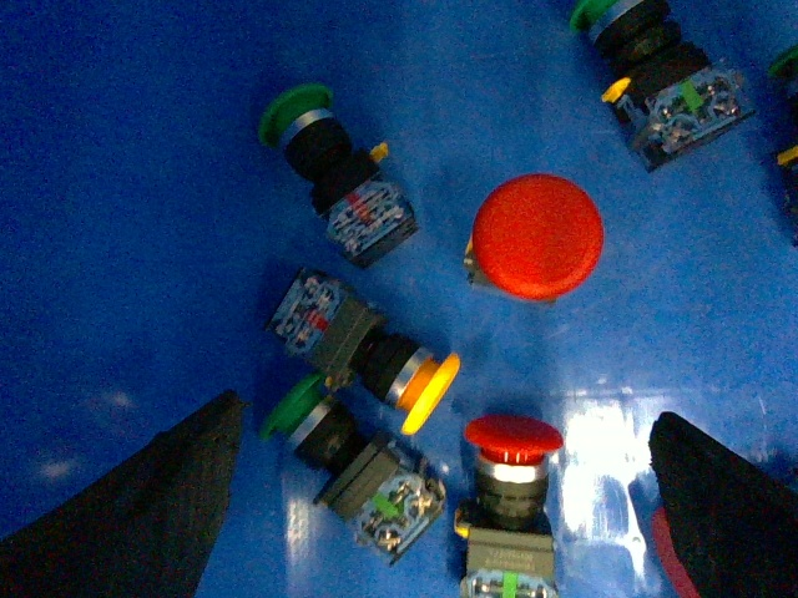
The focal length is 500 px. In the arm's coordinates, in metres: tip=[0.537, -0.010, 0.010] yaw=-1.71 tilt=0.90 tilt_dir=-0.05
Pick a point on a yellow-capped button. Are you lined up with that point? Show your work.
Yellow-capped button: at (430, 393)
Going straight down, the gripper lands at: (446, 456)
Offset right in the picture ~ -0.006 m
Offset up in the picture ~ 0.020 m
Picture right, in the arm's axes = (cos(yaw), sin(yaw)) = (cos(-1.71), sin(-1.71)) = (-0.139, -0.990)
Picture up, in the arm's axes = (-sin(yaw), cos(yaw)) = (0.990, -0.139)
Move = offset right * picture right + offset up * picture up = -0.006 * (-0.139, -0.990) + 0.020 * (0.990, -0.139) = (0.021, 0.003) m
New position = tip + move = (0.537, -0.010) + (0.021, 0.003) = (0.558, -0.007) m
Length of the move = sqrt(0.021**2 + 0.003**2) = 0.021 m
Lined up (within 0.02 m)? 0.021 >= 0.02, so no
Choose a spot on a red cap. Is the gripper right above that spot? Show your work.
Red cap: at (536, 238)
Going straight down, the gripper lands at: (446, 456)
Offset right in the picture ~ 0.027 m
Offset up in the picture ~ 0.052 m
Picture right, in the arm's axes = (cos(yaw), sin(yaw)) = (cos(-1.71), sin(-1.71)) = (-0.139, -0.990)
Picture up, in the arm's axes = (-sin(yaw), cos(yaw)) = (0.990, -0.139)
Move = offset right * picture right + offset up * picture up = 0.027 * (-0.139, -0.990) + 0.052 * (0.990, -0.139) = (0.048, -0.034) m
New position = tip + move = (0.537, -0.010) + (0.048, -0.034) = (0.585, -0.044) m
Length of the move = sqrt(0.048**2 + (-0.034)**2) = 0.059 m
Lined up (within 0.02 m)? 0.059 >= 0.02, so no
